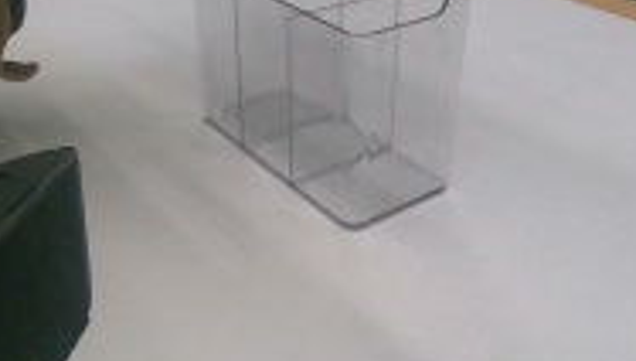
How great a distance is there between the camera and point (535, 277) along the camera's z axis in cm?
28.6

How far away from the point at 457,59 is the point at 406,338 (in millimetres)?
112

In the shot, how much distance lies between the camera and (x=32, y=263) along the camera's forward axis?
7.8 cm

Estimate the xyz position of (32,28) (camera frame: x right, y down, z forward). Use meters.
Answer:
(-0.193, -0.103, 0.492)

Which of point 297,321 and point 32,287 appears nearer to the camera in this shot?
point 32,287

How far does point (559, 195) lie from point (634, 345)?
0.092 meters

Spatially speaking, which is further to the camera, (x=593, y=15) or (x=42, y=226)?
(x=593, y=15)

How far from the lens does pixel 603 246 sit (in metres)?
0.302

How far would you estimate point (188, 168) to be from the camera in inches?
13.65

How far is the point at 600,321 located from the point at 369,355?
0.279ft

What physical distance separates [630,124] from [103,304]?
0.284m

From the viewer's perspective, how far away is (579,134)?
0.383 meters

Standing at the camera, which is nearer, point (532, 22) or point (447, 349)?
point (447, 349)

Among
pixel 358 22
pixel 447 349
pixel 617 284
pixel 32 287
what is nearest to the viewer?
pixel 32 287

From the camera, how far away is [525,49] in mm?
479

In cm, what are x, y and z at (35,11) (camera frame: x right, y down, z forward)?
(-20.1, -12.0, 51.8)

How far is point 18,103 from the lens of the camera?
39.7 centimetres

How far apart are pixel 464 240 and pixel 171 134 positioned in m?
0.158

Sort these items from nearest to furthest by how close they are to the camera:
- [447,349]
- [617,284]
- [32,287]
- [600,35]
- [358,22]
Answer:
1. [32,287]
2. [447,349]
3. [617,284]
4. [358,22]
5. [600,35]

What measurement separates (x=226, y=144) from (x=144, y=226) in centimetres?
7.6

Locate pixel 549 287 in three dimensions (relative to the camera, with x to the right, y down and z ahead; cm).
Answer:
(8.7, 4.0, 28.1)

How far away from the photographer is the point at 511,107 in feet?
1.334

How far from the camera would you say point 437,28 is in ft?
0.912
